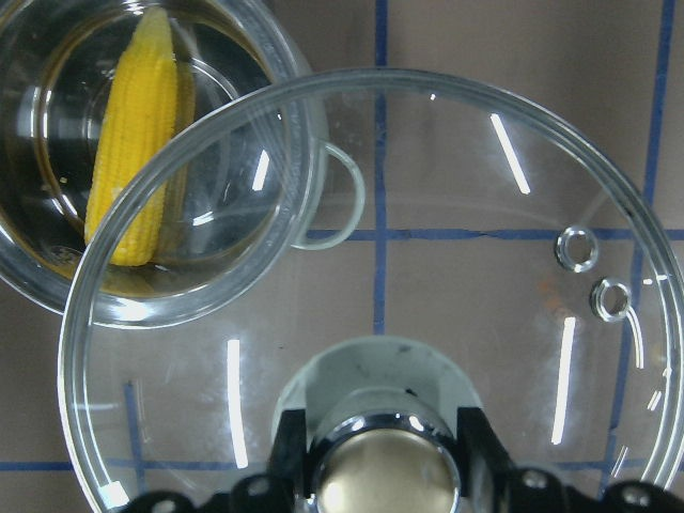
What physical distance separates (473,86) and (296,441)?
13.9cm

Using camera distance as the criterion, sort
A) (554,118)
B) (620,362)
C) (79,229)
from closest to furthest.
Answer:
(554,118), (79,229), (620,362)

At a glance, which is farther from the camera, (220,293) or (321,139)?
(220,293)

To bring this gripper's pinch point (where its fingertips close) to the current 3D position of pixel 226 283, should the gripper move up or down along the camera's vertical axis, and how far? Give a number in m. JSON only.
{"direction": "up", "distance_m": 0.040}

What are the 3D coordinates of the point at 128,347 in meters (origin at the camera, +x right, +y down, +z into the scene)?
(-0.203, 0.086, 0.468)

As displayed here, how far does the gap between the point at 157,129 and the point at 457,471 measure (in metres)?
0.302

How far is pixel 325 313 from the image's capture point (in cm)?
46.3

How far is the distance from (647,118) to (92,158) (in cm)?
46.0

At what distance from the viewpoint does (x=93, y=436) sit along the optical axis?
0.198 m

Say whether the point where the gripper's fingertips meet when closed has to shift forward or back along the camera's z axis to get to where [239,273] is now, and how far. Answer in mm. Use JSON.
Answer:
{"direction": "forward", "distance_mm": 163}

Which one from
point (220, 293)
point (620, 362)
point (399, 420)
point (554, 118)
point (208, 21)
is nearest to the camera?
point (399, 420)

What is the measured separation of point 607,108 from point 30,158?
0.465 meters

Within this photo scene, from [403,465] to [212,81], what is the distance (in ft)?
1.098

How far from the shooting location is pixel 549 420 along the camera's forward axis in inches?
19.07

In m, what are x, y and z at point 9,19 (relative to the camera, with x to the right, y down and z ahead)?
(-0.210, -0.149, 0.309)

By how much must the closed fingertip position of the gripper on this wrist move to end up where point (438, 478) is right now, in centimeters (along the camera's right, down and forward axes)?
(1.3, 0.1, -2.8)

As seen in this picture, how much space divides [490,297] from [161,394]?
32.5cm

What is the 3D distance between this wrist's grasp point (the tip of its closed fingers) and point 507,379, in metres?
0.352

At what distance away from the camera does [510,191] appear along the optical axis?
1.418 feet

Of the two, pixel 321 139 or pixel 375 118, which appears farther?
pixel 375 118

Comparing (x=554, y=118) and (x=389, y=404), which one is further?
(x=554, y=118)

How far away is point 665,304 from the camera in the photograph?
0.637ft

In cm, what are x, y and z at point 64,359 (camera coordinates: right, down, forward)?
(-11.0, 4.0, 19.5)

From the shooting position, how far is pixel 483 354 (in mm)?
470

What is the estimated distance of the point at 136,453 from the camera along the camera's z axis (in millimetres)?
495

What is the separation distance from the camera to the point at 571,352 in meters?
0.468

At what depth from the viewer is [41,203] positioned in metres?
0.375
